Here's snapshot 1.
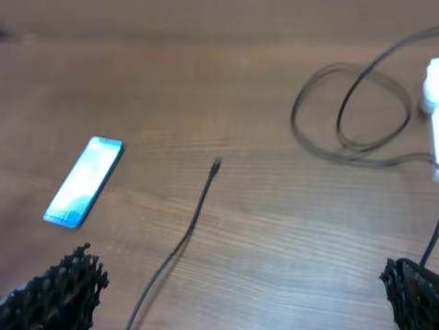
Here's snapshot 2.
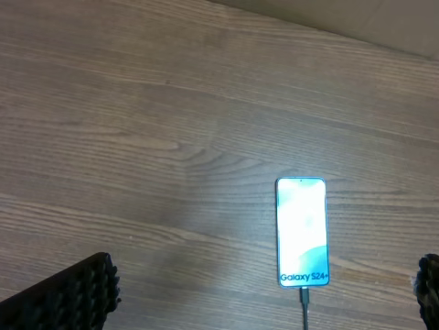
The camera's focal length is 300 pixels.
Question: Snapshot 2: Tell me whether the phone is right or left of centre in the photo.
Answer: Right.

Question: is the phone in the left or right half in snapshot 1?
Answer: Left.

